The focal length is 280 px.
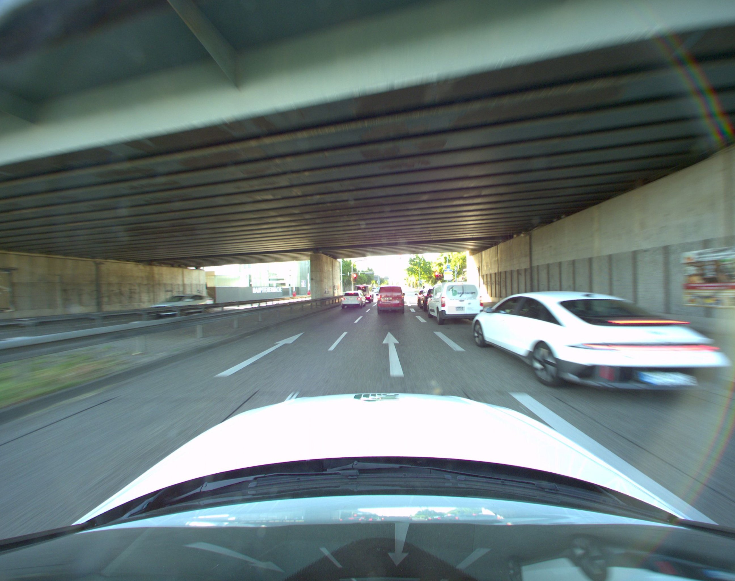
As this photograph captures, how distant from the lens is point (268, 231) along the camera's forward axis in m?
16.4

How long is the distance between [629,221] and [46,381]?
1534 cm

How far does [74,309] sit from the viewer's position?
22.6 m

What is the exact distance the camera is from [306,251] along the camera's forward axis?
2629 centimetres

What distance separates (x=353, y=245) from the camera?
25109 mm

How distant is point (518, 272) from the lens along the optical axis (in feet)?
59.8

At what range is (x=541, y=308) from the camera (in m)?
4.93

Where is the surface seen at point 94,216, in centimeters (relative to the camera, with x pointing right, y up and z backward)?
(-1204, 311, -1188)

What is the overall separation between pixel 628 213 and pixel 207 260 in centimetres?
3392

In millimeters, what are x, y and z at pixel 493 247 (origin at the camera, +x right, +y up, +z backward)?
(10024, 3408, -22787)

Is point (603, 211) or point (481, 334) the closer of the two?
point (481, 334)

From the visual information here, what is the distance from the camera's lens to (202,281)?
3757 centimetres

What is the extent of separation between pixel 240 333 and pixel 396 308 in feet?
33.3

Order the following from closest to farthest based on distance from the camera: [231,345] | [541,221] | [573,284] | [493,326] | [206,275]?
[493,326], [231,345], [573,284], [541,221], [206,275]

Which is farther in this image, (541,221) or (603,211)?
(541,221)

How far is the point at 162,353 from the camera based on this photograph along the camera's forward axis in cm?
634

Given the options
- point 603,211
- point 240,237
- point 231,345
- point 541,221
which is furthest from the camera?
point 240,237

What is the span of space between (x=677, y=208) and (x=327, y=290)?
23.1m

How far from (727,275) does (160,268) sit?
133ft

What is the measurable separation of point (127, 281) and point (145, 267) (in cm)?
258

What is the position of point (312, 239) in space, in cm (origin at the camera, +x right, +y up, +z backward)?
(-421, 342, -1907)

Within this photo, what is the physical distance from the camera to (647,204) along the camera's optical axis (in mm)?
8810

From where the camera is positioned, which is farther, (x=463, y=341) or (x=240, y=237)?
(x=240, y=237)
